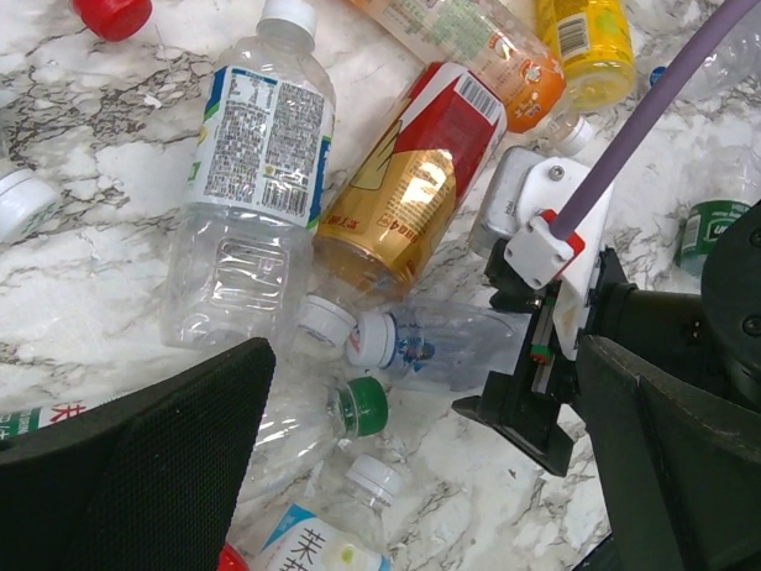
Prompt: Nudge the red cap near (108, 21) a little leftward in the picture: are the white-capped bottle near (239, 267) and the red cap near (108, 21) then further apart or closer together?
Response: further apart

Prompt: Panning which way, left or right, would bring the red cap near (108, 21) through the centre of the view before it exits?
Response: left

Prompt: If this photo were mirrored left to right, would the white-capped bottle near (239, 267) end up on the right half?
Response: yes

